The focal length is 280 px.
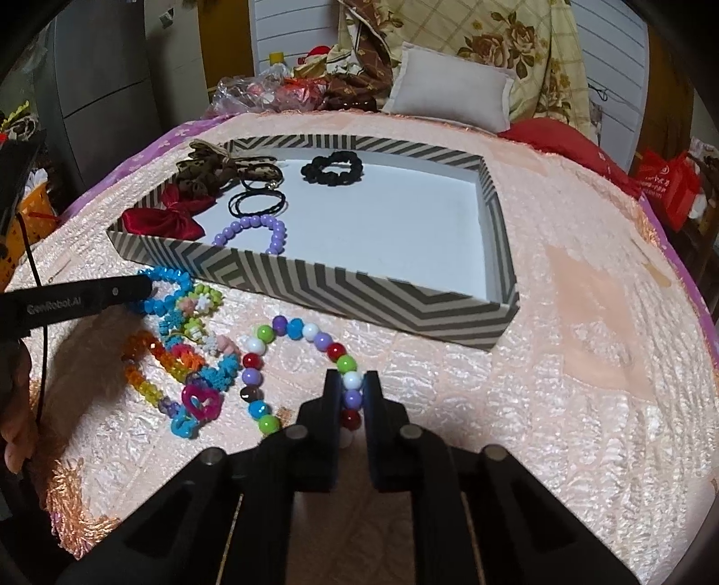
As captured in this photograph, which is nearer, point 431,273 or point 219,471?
point 219,471

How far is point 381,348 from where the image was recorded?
0.465ft

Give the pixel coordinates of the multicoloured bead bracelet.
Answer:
(299, 349)

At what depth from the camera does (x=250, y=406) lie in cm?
11.8

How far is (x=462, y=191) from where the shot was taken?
25.1cm

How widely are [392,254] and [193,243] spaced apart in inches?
5.17

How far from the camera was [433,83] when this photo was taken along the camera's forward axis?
0.639 metres

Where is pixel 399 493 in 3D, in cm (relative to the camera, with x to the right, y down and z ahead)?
(2.2, 7.8, 9.4)

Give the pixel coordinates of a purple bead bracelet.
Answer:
[251, 227]

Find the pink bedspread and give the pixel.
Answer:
[583,359]

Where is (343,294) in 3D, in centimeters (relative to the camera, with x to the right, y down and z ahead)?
(-0.2, -0.6, 13.6)

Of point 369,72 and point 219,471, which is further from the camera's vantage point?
point 369,72

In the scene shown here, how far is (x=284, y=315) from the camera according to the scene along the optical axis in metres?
0.156

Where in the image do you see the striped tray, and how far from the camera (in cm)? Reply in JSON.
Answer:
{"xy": [359, 287], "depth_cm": 12.8}

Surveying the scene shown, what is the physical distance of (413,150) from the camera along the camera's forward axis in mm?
265

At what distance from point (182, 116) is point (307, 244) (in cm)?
179.8

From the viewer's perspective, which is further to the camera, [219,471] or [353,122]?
[353,122]

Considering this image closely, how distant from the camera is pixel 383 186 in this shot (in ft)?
0.832

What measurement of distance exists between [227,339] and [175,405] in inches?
1.82

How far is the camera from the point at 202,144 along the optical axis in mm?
259

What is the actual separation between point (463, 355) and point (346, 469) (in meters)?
0.083
